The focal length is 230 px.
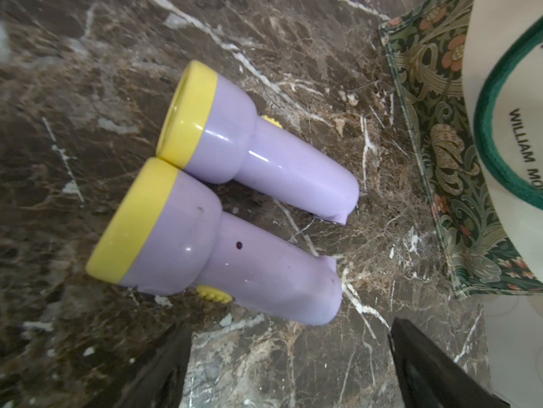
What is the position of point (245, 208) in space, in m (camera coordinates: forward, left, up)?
(0.144, 0.016, -0.003)

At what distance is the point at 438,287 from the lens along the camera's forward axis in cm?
26.6

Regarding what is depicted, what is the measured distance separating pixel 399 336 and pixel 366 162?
0.163 meters

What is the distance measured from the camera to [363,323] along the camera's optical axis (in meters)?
0.188

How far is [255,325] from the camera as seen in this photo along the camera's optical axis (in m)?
0.139

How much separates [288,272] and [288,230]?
0.052 meters

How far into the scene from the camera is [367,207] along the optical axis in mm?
209

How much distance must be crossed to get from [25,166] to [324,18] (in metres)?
0.232

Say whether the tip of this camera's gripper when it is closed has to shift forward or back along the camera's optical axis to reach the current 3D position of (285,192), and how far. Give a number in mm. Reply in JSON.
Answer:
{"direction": "forward", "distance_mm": 35}

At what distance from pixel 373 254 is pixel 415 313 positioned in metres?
0.093

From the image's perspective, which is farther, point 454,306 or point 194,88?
point 454,306

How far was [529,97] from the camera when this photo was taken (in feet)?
0.475

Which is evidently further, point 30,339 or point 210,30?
point 210,30

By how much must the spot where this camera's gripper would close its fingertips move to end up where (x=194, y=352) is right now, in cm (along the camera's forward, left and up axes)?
(2.5, 4.7, -2.1)

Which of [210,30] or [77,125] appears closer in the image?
[77,125]

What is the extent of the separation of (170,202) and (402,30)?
31.3 centimetres

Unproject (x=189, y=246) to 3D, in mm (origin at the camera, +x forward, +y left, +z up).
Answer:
(83, 29, -14)

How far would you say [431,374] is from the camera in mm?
65

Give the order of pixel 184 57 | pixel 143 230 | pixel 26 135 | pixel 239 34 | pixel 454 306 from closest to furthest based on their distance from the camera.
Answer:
pixel 143 230 → pixel 26 135 → pixel 184 57 → pixel 239 34 → pixel 454 306

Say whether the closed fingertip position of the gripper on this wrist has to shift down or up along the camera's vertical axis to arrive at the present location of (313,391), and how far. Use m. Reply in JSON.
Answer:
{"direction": "down", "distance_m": 0.070}

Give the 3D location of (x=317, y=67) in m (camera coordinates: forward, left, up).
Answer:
(0.192, -0.040, 0.109)

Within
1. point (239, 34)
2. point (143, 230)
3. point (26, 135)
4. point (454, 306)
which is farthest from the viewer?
point (454, 306)

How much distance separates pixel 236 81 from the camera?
151 millimetres

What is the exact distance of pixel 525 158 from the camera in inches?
6.15

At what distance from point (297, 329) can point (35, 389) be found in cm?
12.3

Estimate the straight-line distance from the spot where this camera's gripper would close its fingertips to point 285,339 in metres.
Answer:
0.062

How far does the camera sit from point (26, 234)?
9.5 cm
